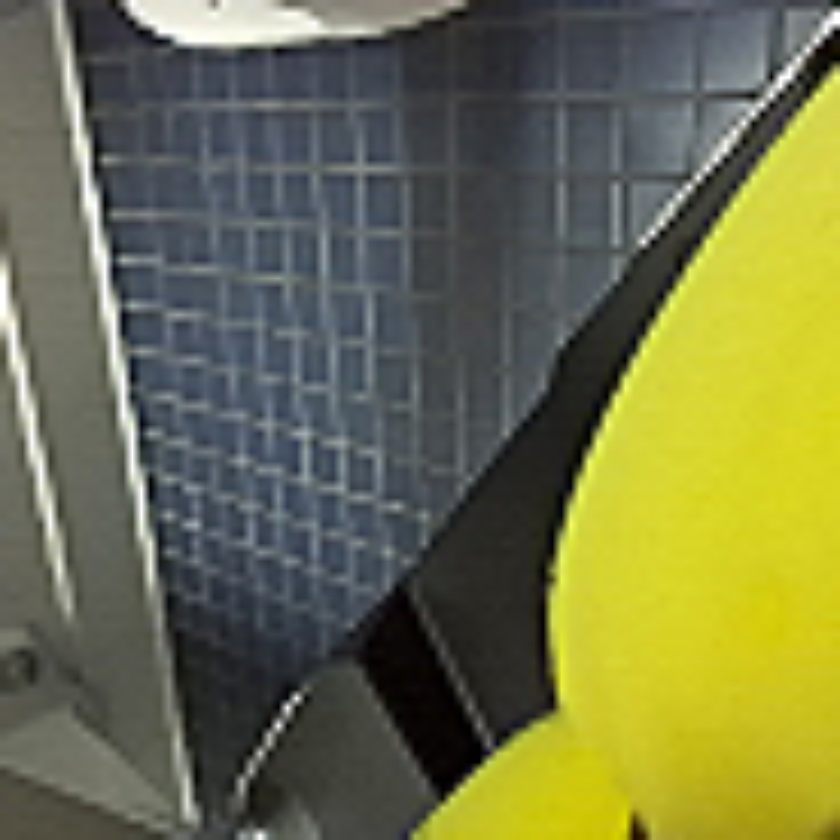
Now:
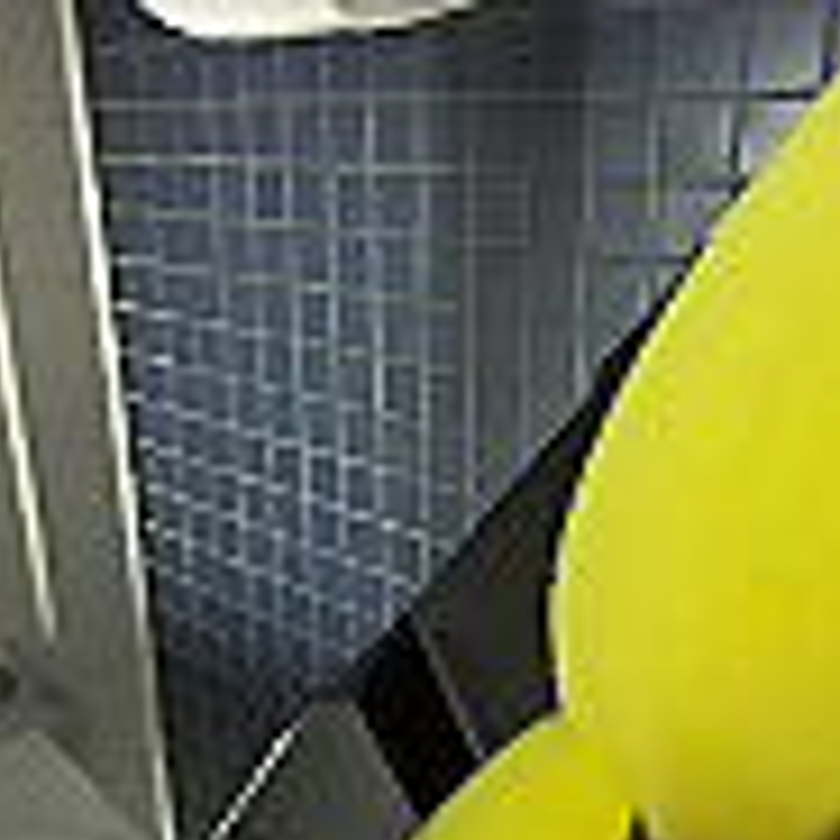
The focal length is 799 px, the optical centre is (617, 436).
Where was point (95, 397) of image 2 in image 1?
[104, 391]
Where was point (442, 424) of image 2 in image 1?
[433, 408]
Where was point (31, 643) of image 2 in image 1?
[51, 625]
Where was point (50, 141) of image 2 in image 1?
[51, 149]
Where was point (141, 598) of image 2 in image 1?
[153, 581]
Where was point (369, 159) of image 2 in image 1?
[355, 160]
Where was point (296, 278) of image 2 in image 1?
[290, 274]
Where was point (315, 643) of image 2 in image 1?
[323, 621]
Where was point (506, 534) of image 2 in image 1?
[489, 507]
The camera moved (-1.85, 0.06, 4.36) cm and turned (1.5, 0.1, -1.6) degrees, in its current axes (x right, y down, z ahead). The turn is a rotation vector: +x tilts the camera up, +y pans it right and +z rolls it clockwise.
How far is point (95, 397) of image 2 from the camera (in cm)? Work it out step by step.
Match in image 1: (104, 391)
Lens distortion: small
Corrected for the turn = (104, 391) rotated by (-1.5, -0.1, 1.6) degrees = (104, 398)
Disparity in x = 104 - 95 = 9 px, too small to triangulate
Estimated depth ~ 91.8 cm
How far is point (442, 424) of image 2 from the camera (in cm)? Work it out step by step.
Match in image 1: (433, 408)
Lens distortion: small
Corrected for the turn = (433, 408) rotated by (-1.5, -0.1, 1.6) degrees = (432, 424)
Disparity in x = 432 - 442 = -10 px
Pixels from centre = 432 - 617 = -185 px
Depth = (focal length * move right - pixels from centre * move ahead) / disparity = (799 * (-1.85) - (-185) * 4.36) / (-10) = (-1478.15 - (-806.6)) / (-10) = -671.55 / (-10) = 67.2 cm
